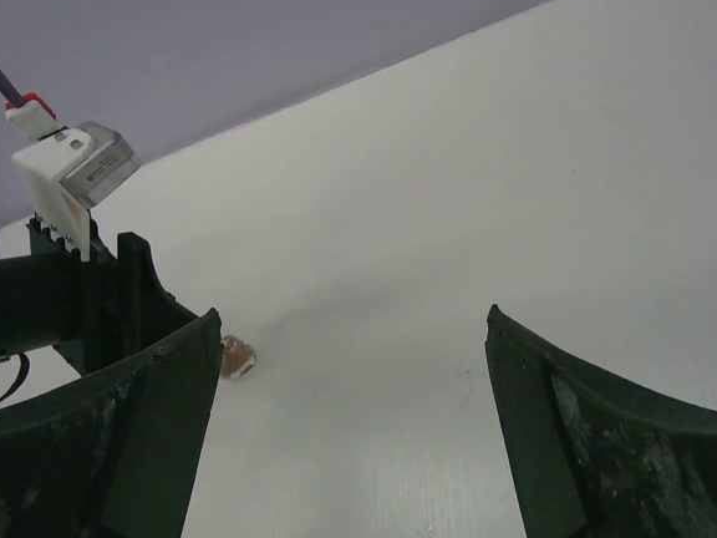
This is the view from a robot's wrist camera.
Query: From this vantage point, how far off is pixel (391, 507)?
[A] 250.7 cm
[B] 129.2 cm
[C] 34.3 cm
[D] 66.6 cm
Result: C
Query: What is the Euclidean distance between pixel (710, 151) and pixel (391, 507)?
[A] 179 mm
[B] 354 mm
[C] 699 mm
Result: B
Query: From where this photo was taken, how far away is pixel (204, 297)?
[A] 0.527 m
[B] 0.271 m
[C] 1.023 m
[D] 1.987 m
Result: A
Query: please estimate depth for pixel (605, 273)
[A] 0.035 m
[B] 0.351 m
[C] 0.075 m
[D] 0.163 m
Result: B
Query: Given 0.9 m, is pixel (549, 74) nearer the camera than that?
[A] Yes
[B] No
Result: A
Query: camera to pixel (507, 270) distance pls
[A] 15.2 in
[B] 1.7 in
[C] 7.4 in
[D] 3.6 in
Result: A
